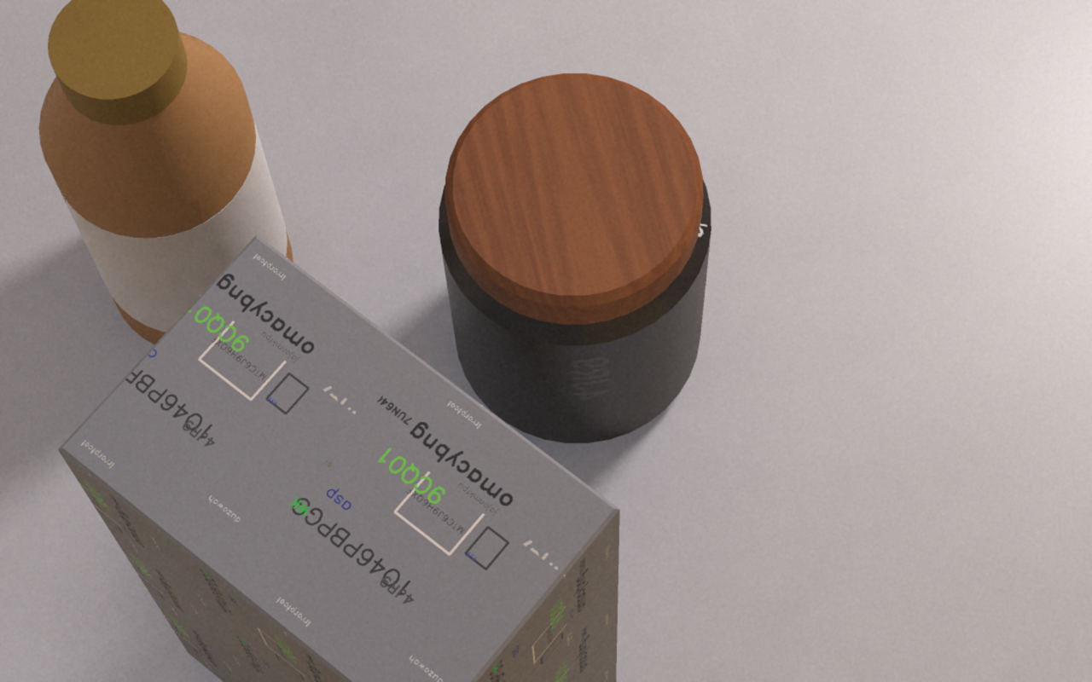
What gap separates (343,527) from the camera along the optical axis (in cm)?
47.1

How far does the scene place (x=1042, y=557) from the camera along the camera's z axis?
63.6 centimetres

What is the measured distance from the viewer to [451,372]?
2.161ft

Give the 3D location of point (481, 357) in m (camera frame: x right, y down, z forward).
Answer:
(-0.016, 0.004, 0.613)

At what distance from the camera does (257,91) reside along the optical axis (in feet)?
2.271

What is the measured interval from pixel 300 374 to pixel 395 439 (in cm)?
2.4

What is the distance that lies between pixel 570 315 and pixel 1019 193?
0.559 feet

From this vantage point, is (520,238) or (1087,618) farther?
(1087,618)

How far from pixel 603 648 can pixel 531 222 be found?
10.1cm

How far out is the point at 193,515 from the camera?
473mm

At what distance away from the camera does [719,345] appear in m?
0.660

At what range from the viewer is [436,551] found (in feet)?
1.539

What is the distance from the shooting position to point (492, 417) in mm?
479

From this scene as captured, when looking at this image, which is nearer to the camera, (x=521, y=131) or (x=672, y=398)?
(x=521, y=131)

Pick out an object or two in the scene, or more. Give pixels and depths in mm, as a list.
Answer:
- bottle (153, 156): 567 mm

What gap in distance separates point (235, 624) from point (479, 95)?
22.8cm

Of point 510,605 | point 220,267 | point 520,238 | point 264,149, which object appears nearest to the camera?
point 510,605

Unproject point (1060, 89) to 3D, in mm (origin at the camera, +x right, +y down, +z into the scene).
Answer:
(147, -72, 687)
